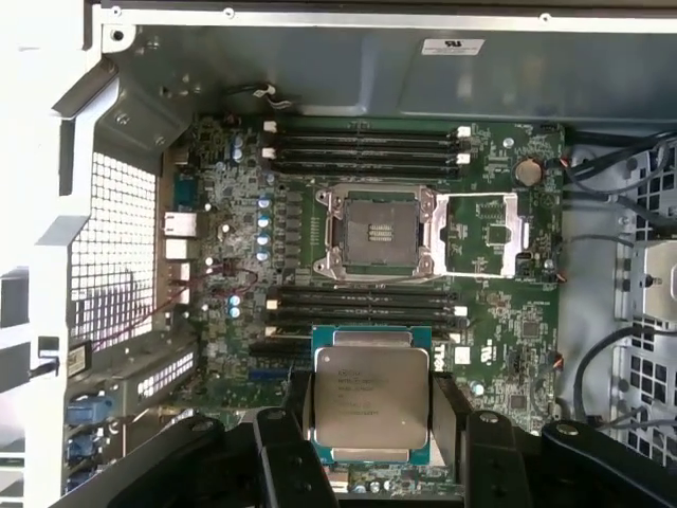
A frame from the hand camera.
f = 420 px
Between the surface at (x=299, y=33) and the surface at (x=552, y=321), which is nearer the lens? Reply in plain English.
The surface at (x=299, y=33), I think.
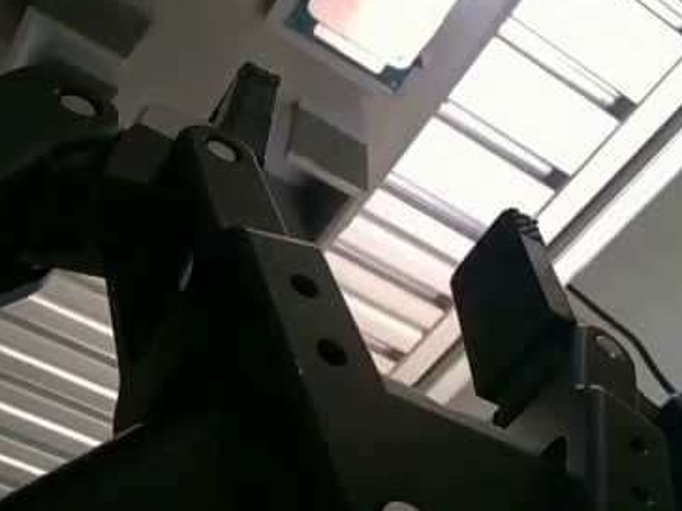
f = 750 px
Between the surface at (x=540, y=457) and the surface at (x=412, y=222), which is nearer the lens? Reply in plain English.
The surface at (x=540, y=457), I think.
